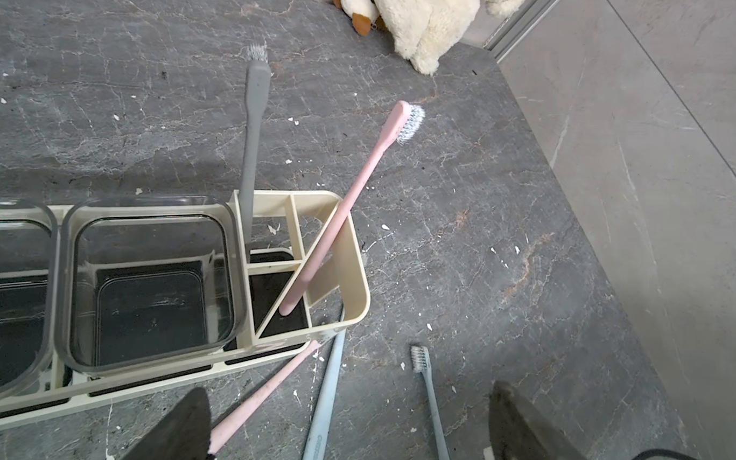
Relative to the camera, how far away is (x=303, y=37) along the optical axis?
45.7 cm

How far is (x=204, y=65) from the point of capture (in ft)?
1.19

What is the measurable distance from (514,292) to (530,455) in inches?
16.08

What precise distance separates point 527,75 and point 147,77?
68.2cm

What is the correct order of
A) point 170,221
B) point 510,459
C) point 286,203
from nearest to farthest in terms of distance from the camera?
point 510,459 < point 170,221 < point 286,203

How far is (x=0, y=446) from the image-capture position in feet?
0.65

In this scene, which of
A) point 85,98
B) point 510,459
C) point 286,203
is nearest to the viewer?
point 510,459

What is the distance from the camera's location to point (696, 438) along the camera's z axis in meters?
0.56

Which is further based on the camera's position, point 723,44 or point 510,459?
point 723,44

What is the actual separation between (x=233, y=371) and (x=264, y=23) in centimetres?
37.7

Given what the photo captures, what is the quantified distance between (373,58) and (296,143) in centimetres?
21.3

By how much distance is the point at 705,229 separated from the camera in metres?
0.53

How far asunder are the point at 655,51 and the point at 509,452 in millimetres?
687

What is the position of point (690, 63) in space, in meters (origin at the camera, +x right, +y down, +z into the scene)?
(0.460, -0.224, 0.526)

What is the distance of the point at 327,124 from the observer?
0.42m

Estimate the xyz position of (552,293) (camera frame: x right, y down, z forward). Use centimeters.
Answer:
(24.3, 7.7, 49.8)

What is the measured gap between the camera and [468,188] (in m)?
0.50

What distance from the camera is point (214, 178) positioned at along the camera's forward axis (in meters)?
0.32

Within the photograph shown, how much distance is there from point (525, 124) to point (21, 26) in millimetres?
689

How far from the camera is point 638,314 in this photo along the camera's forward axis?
607mm

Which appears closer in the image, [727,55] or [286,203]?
[286,203]

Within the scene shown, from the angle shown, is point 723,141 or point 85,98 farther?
point 723,141

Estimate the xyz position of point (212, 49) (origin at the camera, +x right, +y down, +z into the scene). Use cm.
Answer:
(-17.0, -18.5, 37.6)
